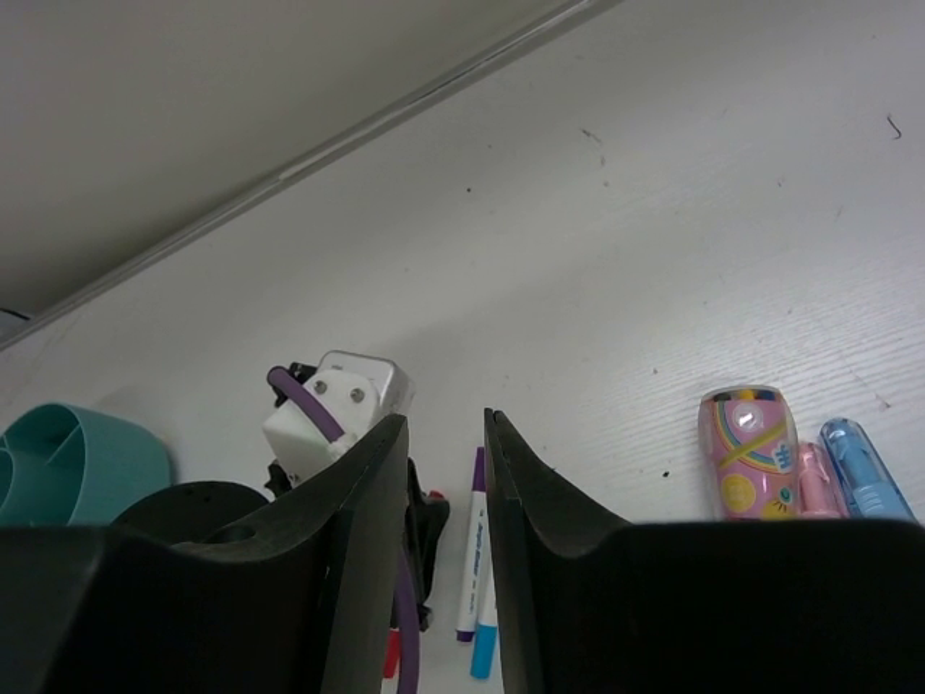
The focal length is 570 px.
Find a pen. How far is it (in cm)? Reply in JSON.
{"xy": [477, 545], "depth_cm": 37.5}
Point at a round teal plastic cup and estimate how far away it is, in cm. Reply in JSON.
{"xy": [49, 461], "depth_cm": 48.7}
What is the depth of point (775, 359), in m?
0.339
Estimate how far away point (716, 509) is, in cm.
30.6
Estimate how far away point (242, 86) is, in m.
0.525
